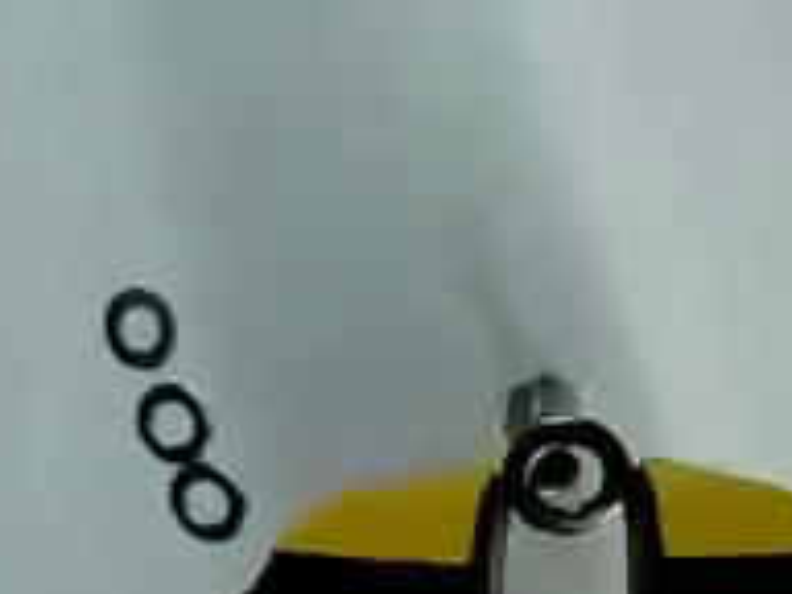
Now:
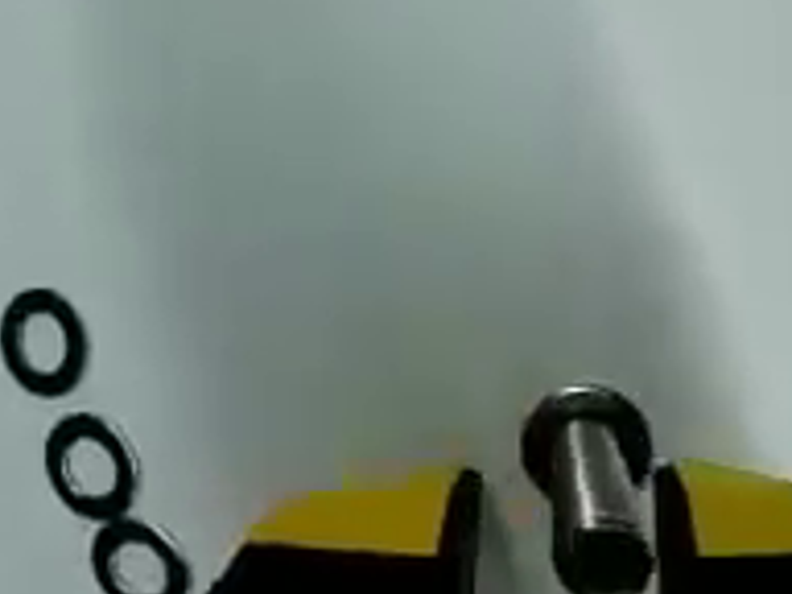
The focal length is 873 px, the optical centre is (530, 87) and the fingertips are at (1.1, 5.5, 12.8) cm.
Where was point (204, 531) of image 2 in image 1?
[261, 475]
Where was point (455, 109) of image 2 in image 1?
[463, 173]
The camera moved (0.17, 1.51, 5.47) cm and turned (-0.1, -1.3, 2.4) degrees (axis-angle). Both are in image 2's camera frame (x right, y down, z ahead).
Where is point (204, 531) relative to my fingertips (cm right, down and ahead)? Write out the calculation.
Same point in image 1: (261, 475)
Lens distortion: too large to triangulate
Depth by eye ≈ 12.8 cm
Right of the camera ≈ -5.6 cm
Down from the camera ≈ 7.6 cm
Offset = (right, down, depth) − fingertips = (-5.6, 7.6, 12.8) − (1.1, 5.5, 12.8) = (-6.7, 2.1, 0.0) cm
Would closing now pinch that exact spot? no
